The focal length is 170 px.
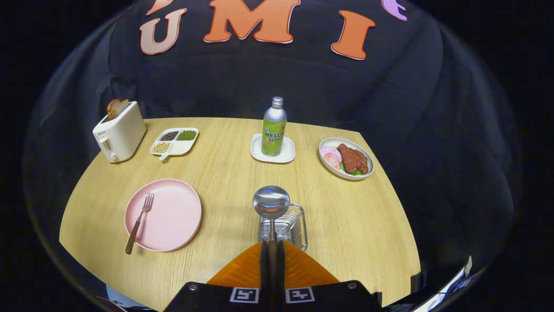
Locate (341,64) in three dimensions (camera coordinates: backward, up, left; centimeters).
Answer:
(-55.5, 42.1, -25.4)

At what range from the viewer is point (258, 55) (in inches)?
21.56

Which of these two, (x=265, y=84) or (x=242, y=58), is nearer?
(x=242, y=58)

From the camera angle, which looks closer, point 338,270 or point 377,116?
point 338,270

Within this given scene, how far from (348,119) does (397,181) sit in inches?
20.26

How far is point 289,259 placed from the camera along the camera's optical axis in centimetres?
10.1

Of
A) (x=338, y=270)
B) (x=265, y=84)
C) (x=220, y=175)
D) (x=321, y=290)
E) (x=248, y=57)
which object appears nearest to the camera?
(x=321, y=290)

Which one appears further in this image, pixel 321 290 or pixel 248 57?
pixel 248 57

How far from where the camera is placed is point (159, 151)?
1.508ft

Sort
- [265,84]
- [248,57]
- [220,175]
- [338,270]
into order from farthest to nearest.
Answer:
[265,84], [248,57], [220,175], [338,270]

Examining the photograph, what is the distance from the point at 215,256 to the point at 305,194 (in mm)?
273

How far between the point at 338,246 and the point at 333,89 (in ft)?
2.128

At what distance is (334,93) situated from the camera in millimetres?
656

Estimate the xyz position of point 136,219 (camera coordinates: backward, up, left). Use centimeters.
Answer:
(-27.1, -16.0, 33.0)

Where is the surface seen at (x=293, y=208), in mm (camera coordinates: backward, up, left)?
(-377, -137, -38)

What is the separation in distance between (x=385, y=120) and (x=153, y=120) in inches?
43.46

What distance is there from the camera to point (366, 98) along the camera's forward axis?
65.6 centimetres

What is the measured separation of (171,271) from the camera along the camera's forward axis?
205mm

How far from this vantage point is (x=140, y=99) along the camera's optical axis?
0.657m

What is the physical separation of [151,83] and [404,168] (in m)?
1.427

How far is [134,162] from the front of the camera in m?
0.421

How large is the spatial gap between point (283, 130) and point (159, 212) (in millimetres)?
403

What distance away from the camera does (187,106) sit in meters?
0.709
